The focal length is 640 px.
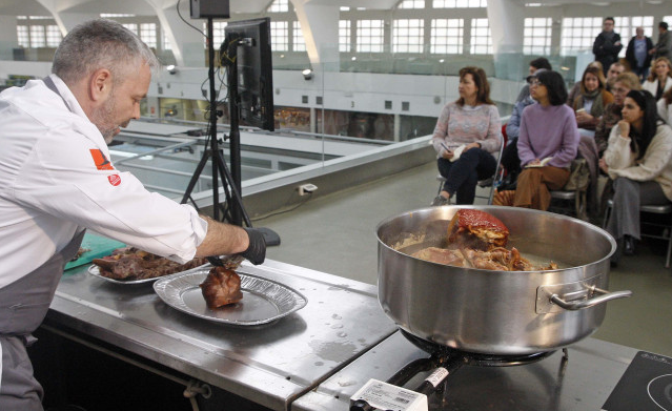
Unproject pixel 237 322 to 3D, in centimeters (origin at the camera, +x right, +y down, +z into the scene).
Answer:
(-27, 31, 171)

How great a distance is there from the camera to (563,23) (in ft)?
74.2

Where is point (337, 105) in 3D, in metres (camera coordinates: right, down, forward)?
(0.01, -1.12, 7.14)

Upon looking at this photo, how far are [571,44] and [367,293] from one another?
76.9ft

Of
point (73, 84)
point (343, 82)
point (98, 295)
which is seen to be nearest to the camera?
point (73, 84)

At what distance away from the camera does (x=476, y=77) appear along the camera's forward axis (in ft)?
18.9

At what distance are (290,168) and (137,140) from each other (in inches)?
60.0

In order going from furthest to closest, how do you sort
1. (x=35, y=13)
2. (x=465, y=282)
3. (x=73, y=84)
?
(x=35, y=13) > (x=73, y=84) > (x=465, y=282)

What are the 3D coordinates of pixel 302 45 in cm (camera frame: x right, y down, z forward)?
(-139, -660, 2629)

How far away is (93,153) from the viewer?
140 cm

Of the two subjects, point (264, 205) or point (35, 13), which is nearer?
point (264, 205)

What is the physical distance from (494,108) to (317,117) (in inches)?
79.5

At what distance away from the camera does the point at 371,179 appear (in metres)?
7.50

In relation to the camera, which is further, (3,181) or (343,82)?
(343,82)

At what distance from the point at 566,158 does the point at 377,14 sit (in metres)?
20.4

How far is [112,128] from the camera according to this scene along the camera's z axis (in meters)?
1.68

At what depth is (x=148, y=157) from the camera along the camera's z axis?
17.6 ft

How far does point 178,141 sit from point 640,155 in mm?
3938

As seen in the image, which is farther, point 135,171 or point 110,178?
point 135,171

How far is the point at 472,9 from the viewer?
76.1ft

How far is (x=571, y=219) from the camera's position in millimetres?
1662

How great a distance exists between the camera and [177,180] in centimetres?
564

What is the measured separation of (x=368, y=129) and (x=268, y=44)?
3.96 m
